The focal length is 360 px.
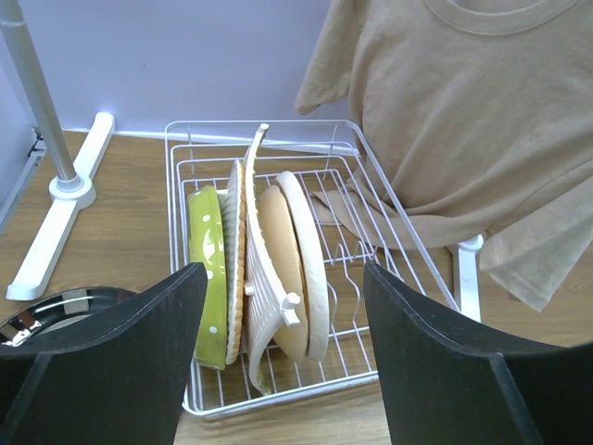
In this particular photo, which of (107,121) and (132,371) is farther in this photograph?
(107,121)

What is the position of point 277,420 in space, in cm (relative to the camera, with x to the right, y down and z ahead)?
(-2.4, 22.0, 41.1)

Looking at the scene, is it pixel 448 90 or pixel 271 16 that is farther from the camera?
pixel 271 16

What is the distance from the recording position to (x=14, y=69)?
594 millimetres

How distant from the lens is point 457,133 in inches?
16.60

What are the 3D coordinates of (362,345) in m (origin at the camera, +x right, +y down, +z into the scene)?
(0.085, 0.159, 0.485)

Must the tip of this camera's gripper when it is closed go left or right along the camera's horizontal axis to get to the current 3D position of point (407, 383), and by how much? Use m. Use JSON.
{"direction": "right", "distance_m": 0.034}

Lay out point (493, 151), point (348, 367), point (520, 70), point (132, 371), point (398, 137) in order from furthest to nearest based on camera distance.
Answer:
point (398, 137) > point (348, 367) > point (493, 151) > point (520, 70) > point (132, 371)

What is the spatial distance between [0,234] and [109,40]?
0.331m

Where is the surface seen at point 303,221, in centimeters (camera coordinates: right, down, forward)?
(0.4, -0.5, 32.3)

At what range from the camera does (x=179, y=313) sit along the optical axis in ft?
0.386

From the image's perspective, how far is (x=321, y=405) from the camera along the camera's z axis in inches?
16.90

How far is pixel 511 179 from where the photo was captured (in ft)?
1.220

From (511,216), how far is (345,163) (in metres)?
0.327

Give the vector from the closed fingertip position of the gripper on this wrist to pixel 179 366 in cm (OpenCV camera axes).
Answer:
(-3.3, 2.7, -3.1)

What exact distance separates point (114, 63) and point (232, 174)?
1.306ft

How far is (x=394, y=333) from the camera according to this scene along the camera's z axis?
0.106 meters

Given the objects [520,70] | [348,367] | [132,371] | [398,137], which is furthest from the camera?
[398,137]

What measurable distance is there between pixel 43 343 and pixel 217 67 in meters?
0.619

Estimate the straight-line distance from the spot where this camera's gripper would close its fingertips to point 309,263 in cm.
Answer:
16.4

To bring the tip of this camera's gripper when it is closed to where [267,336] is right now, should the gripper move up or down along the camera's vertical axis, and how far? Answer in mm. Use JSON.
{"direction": "down", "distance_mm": 64}

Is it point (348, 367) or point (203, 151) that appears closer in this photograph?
point (348, 367)

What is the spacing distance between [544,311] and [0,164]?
898 mm

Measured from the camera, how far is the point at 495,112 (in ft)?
1.224

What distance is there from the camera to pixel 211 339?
12.12 inches

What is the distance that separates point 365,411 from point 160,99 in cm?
59.5

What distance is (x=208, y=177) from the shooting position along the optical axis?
0.633 meters
